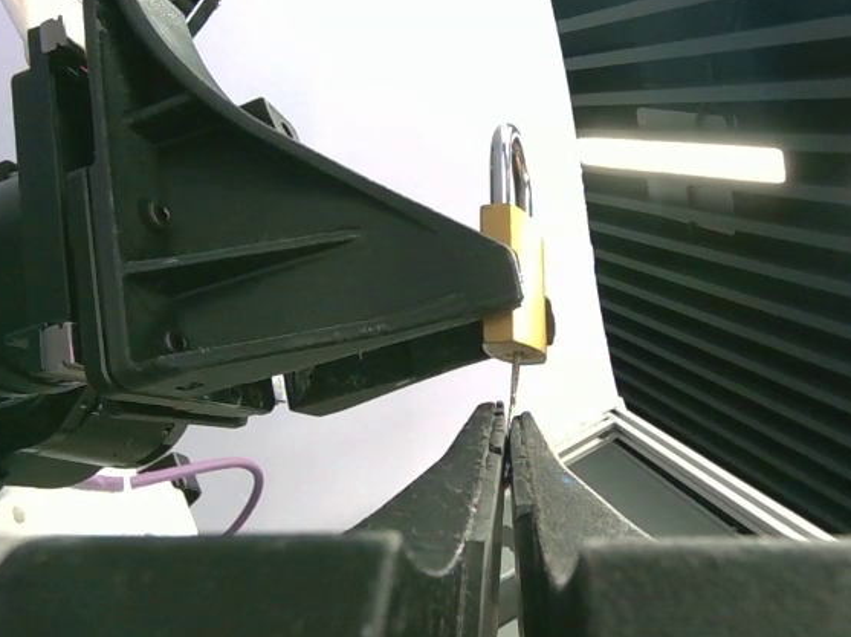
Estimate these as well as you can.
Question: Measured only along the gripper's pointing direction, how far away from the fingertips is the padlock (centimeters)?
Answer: Approx. 1.0 cm.

